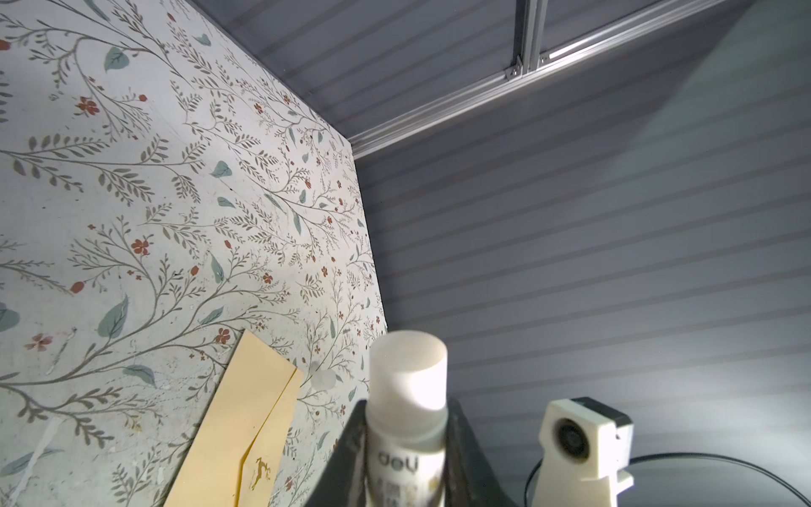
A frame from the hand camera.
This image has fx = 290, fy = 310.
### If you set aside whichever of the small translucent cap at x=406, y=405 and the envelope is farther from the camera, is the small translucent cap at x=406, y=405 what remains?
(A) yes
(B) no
A

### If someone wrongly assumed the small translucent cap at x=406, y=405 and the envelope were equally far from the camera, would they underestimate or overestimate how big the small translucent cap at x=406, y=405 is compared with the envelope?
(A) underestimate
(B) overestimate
B

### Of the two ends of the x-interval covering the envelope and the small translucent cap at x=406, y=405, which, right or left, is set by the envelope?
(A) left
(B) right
A

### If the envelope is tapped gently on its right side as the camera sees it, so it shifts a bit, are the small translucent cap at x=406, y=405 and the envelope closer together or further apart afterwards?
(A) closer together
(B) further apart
B

